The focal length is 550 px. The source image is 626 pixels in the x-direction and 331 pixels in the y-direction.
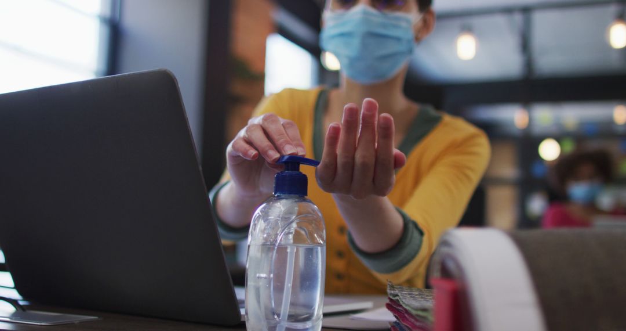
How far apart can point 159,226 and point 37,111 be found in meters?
0.21

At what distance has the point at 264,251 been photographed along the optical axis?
2.03 feet

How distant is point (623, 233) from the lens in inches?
14.5

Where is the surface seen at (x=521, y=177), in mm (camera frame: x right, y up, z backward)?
(3692, -220, -9734)

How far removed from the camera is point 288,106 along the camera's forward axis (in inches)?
52.1

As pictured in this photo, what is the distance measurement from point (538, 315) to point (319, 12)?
18.4 ft

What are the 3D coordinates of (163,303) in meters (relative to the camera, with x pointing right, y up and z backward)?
(-0.17, -0.16, -0.63)

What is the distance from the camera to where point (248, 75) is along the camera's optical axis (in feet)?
13.0

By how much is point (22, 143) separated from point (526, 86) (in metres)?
6.74

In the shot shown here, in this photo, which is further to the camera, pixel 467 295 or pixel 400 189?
pixel 400 189

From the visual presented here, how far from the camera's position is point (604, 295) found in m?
0.33

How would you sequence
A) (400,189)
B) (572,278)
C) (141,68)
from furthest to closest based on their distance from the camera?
1. (141,68)
2. (400,189)
3. (572,278)

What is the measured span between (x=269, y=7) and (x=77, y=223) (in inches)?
157

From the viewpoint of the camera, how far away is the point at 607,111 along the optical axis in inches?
364

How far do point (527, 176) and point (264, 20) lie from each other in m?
6.74

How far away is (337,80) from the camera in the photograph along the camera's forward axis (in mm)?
6383

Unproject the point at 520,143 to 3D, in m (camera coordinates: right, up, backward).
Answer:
(4.08, 0.44, -10.84)

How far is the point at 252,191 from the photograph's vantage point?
0.86 meters

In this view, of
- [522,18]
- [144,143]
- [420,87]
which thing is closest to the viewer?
[144,143]

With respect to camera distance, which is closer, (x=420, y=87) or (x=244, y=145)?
(x=244, y=145)

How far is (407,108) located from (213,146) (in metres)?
2.46

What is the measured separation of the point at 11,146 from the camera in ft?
2.24

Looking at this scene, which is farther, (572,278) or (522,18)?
(522,18)
